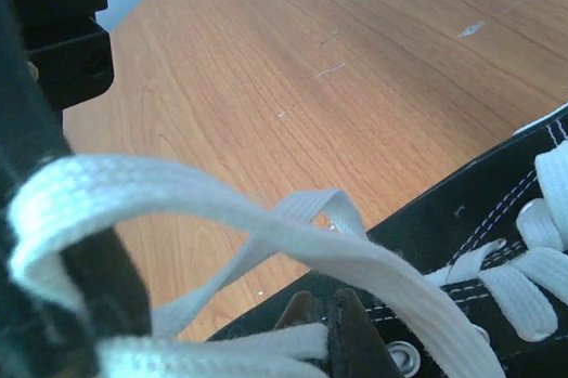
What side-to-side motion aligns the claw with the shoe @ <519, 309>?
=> 45 millimetres to the right.
